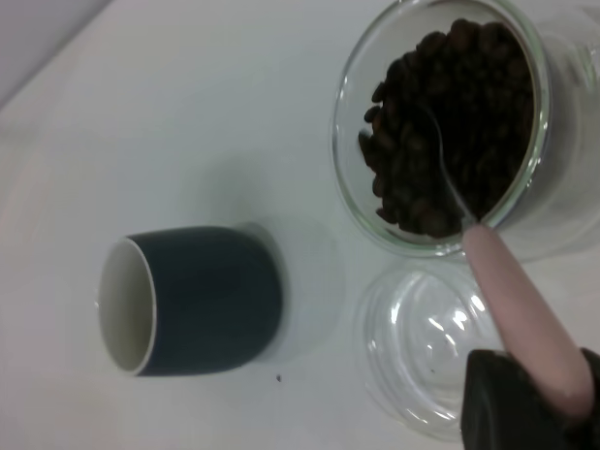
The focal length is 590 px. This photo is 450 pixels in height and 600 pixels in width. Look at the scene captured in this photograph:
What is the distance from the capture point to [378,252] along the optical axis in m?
0.311

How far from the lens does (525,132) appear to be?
0.183 meters

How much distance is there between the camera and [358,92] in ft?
0.711

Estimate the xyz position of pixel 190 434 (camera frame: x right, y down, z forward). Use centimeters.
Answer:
(-8.4, 16.1, 45.3)

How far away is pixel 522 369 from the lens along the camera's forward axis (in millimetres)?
113

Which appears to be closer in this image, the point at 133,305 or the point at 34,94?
the point at 133,305

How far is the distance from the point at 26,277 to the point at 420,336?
608mm

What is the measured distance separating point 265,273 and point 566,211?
0.180 metres

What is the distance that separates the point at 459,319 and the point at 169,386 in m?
0.287

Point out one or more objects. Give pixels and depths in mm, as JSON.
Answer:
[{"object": "beans", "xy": [449, 121], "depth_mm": 202}, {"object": "spoon handle", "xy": [521, 305], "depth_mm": 121}]

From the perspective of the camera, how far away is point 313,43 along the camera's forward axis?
1.145 ft

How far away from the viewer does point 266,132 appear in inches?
15.04

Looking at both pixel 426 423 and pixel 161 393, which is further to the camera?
pixel 161 393

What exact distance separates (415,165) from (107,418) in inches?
18.63

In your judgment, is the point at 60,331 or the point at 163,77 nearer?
the point at 163,77

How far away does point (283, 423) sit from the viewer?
37.0 cm

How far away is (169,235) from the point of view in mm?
345

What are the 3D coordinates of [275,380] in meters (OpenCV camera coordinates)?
(-0.015, 0.100, 0.376)
